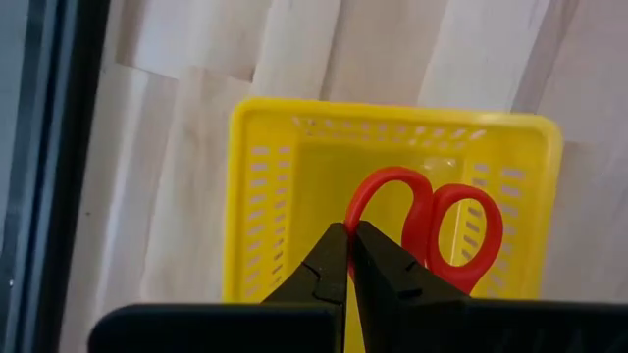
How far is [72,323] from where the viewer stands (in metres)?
0.220

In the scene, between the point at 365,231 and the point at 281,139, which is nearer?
the point at 365,231

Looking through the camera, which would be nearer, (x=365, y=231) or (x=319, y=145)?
(x=365, y=231)

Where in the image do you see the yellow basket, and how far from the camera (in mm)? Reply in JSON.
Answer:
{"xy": [265, 196], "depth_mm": 147}

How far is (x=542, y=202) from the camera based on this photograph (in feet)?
0.355

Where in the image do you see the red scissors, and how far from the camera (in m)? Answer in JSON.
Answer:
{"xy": [471, 226], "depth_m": 0.158}

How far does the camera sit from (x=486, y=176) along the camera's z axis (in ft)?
0.473

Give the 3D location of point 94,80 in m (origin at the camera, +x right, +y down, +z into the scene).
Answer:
(-0.136, -0.060, 0.192)

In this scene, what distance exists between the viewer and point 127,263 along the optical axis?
0.205m

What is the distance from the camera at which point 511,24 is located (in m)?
0.150

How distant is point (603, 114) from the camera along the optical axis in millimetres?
147

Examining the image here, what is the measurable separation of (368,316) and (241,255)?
70mm

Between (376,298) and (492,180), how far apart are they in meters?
0.098

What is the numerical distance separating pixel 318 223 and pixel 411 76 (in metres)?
0.091

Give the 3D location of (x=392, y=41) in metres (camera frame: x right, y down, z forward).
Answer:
(0.039, -0.070, 0.161)

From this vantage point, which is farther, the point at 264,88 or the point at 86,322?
the point at 86,322

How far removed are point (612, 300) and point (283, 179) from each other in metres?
0.173

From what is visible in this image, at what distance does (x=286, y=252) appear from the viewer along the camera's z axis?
180mm

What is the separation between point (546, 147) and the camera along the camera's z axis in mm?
104
